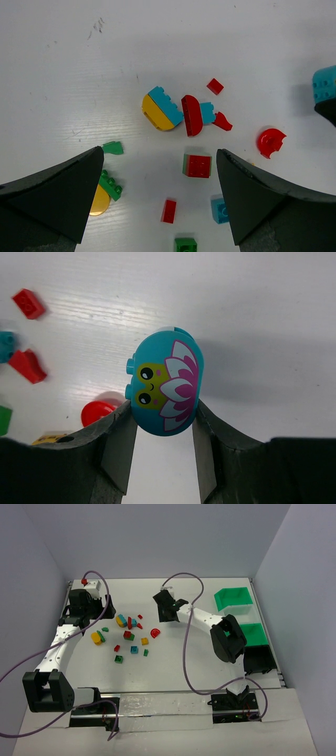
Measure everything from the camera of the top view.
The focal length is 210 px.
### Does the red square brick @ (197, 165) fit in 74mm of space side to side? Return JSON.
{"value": true}

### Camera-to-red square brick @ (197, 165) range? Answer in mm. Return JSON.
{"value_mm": 301}

